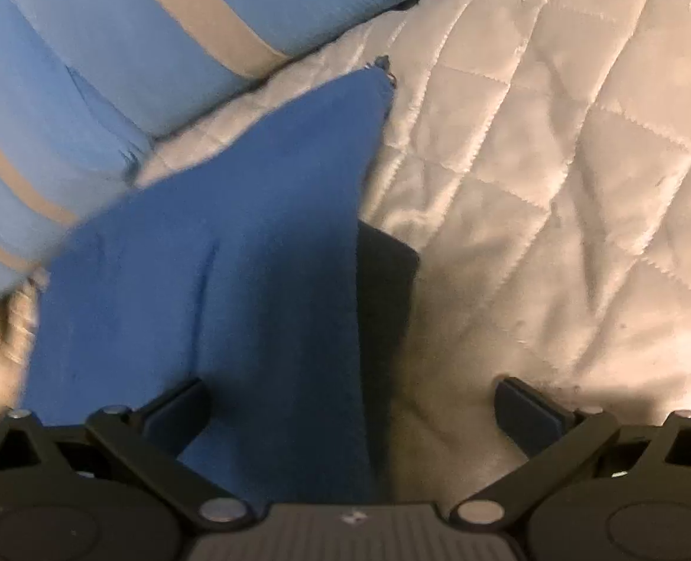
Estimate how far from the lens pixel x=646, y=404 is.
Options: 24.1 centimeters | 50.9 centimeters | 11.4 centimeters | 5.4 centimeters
11.4 centimeters
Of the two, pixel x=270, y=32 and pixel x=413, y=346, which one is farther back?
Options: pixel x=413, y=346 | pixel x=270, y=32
pixel x=270, y=32
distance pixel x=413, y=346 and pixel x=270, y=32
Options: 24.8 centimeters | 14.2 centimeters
24.8 centimeters
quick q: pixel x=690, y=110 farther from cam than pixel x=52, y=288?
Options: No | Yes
No
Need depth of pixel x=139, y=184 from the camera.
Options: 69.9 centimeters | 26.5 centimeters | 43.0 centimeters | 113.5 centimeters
43.0 centimeters
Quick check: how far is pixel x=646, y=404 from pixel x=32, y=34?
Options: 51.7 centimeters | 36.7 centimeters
51.7 centimeters
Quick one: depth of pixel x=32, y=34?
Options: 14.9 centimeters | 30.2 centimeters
30.2 centimeters
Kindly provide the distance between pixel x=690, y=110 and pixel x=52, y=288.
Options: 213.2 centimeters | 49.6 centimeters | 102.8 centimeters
49.6 centimeters
